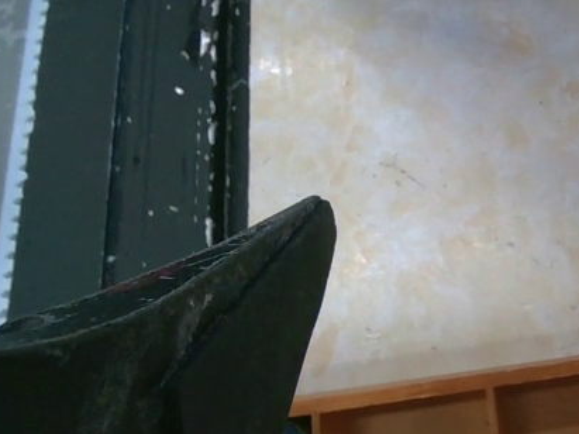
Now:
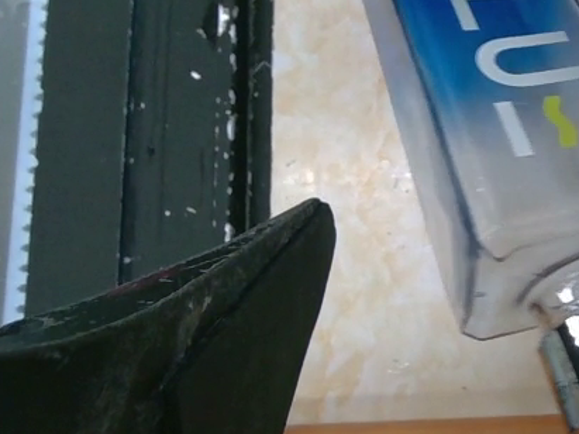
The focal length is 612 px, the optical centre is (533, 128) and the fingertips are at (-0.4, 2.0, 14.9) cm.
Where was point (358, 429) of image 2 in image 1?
[336, 396]
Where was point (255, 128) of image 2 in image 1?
[233, 138]
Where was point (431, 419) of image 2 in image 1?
[404, 380]
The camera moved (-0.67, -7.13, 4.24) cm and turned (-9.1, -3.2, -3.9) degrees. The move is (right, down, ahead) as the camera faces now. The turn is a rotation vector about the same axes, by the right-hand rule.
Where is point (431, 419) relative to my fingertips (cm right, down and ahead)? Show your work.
Match in image 1: (404, 380)
Lens distortion: small
Corrected for the turn = (404, 380) rotated by (9.1, 3.2, 3.9) degrees = (432, 263)
Shift in y = 263 - 419 = -156 px
Pixels from centre = 263 - 128 = 135 px
Depth = (focal length × move down - pixels from centre × move ahead) / shift = (612 × (-7.13) - 135 × 4.24) / (-156) = (-4363.56 - 572.4) / (-156) = -4935.96 / (-156) = 31.6 cm
Right of the camera ≈ -5.3 cm
Down from the camera ≈ 15.2 cm
Offset = (right, down, depth) - fingertips = (-5.3, 15.2, 31.6) - (-0.4, 2.0, 14.9) = (-4.9, 13.2, 16.7) cm
Between the fingers? no
